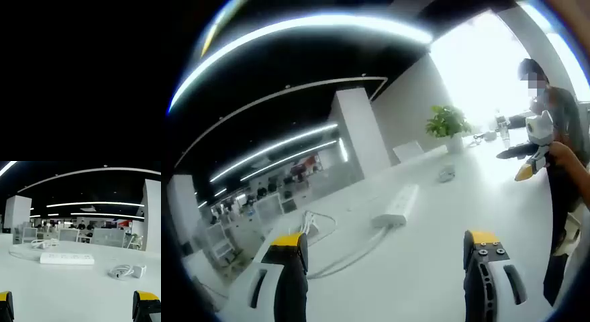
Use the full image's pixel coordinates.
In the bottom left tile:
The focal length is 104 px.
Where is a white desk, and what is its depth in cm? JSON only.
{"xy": [78, 293], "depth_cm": 19.7}
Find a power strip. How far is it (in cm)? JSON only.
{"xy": [66, 258], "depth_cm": 37.4}
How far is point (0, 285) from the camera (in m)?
0.173
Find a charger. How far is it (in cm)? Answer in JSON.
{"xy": [138, 271], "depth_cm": 27.2}
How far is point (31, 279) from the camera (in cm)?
23.4
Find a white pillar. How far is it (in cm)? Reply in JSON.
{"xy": [156, 216], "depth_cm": 182.1}
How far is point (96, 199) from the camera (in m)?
3.937
